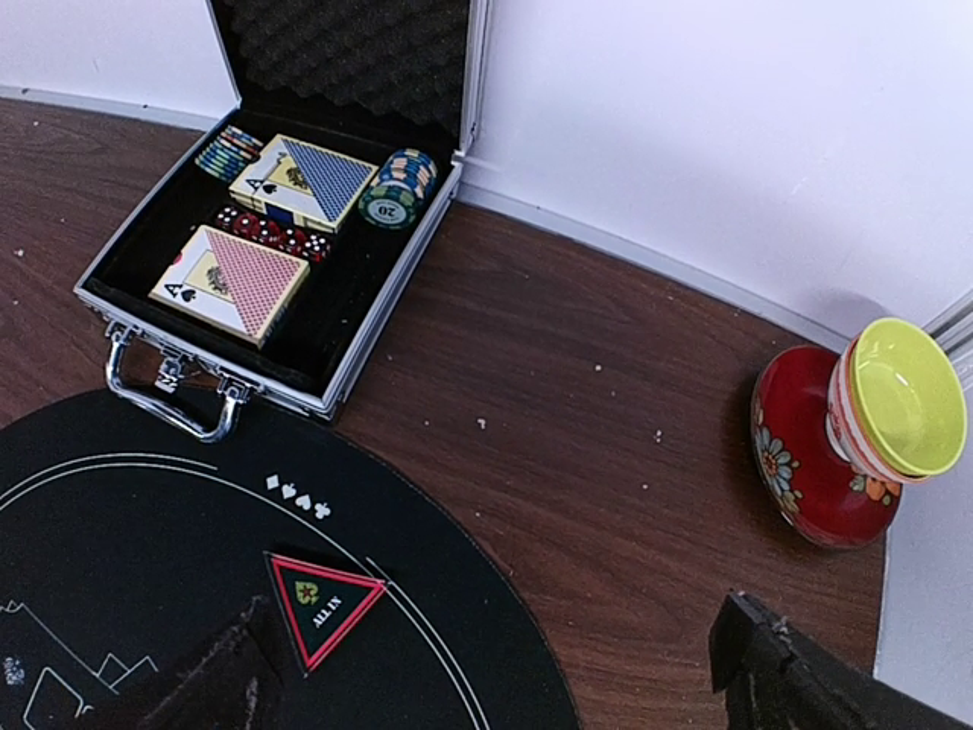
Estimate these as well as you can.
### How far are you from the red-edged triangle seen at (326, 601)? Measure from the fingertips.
~18.4 centimeters

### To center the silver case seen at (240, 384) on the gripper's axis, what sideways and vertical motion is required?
14.1 centimeters left, 2.9 centimeters down

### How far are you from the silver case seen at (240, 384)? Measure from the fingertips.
~22.3 centimeters

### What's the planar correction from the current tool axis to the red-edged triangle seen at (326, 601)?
8.9 centimeters left, 12.3 centimeters down

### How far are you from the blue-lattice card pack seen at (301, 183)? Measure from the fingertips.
~32.8 centimeters

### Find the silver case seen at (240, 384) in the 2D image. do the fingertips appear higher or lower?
lower

